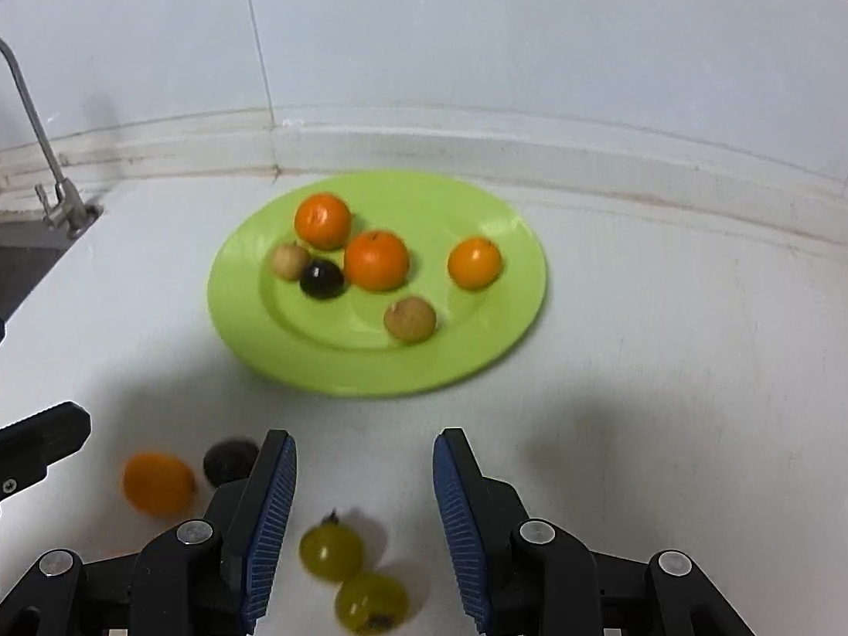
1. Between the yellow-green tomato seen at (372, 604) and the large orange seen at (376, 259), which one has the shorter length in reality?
the yellow-green tomato
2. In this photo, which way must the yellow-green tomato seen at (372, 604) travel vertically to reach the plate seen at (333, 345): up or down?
up
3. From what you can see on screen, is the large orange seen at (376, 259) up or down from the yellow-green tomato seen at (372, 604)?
up
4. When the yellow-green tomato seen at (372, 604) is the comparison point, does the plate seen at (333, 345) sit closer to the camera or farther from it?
farther
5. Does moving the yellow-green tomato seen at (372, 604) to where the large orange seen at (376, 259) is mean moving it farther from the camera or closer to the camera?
farther
